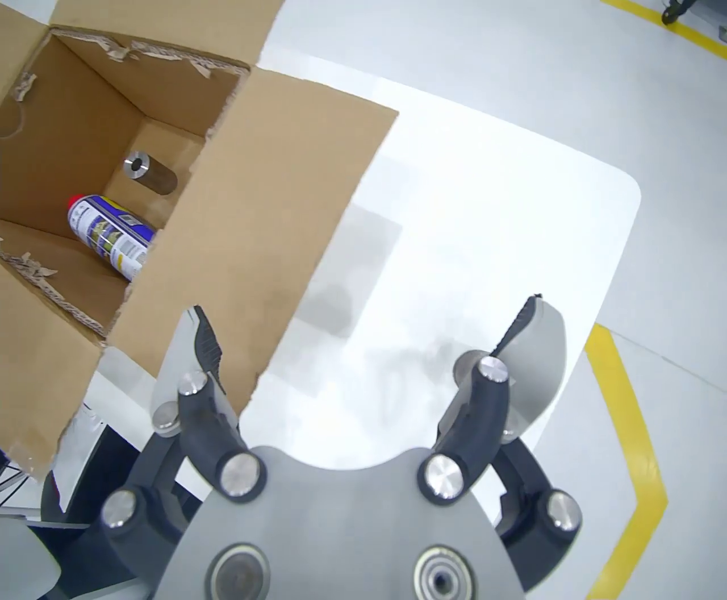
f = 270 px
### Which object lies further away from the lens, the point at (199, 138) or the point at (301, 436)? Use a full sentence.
Of the two, the point at (199, 138) and the point at (301, 436), the farther is the point at (199, 138).

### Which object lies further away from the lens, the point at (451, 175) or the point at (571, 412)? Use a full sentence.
Of the two, the point at (451, 175) and the point at (571, 412), the farther is the point at (571, 412).

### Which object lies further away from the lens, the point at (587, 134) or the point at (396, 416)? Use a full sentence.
Of the two, the point at (587, 134) and the point at (396, 416), the farther is the point at (587, 134).

